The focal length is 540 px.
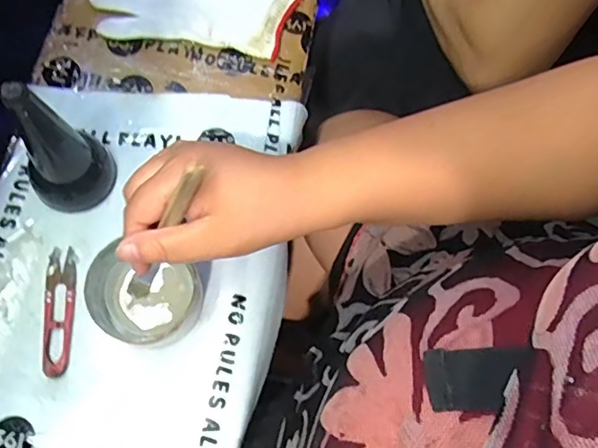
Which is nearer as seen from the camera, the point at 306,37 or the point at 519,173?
the point at 519,173

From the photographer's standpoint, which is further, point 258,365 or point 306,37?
point 306,37

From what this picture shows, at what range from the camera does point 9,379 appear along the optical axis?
41.1 cm

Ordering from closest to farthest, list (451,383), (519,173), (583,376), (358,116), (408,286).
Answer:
(583,376) < (451,383) < (519,173) < (408,286) < (358,116)

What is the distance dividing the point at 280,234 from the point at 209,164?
59 millimetres

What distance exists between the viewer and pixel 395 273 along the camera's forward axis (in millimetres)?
493

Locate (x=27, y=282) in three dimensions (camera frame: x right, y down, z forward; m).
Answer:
(-0.223, 0.048, 0.432)

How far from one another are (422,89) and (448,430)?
0.485 meters

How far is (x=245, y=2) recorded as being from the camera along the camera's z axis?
538 millimetres

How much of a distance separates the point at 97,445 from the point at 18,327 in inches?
4.46

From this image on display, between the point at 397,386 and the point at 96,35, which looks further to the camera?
the point at 96,35

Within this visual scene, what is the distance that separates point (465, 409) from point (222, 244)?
6.14 inches

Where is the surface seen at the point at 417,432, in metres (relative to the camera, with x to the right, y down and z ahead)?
(0.060, 0.106, 0.277)

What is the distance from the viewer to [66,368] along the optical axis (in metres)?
0.419

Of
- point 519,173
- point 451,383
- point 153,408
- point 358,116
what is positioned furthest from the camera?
point 358,116

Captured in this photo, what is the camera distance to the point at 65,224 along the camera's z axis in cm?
45.4

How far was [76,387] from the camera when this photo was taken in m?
0.417

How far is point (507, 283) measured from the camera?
1.047 ft

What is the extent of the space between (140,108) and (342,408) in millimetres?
327

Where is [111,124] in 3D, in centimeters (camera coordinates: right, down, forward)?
(-17.2, -9.1, 48.6)

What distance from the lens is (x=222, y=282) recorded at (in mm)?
444

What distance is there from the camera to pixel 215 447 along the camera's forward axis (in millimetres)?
414

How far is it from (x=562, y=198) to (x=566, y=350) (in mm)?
127
